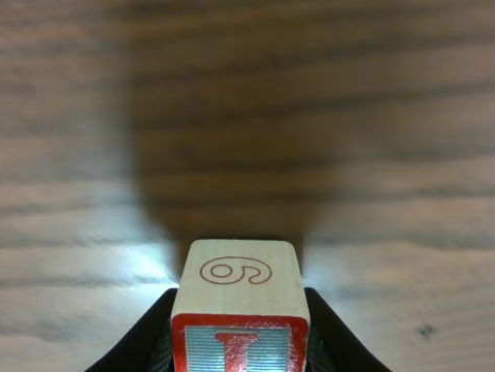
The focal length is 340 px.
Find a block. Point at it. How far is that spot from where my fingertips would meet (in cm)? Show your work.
Where the fingertips would meet: at (233, 305), depth ~ 9.5 cm
Block: at (239, 309), depth ~ 7.3 cm
Ahead = object depth - fingertip depth = 7.3 - 9.5 = -2.2 cm
Right of the fingertips ~ 0.2 cm
Down from the fingertips ~ -0.7 cm
Distance = sqrt(ahead**2 + right**2 + down**2) = sqrt((-2.2)**2 + 0.2**2 + (-0.7)**2) = 2.3 cm
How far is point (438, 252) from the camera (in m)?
0.102
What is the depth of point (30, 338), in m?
0.111
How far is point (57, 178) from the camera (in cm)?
9.2
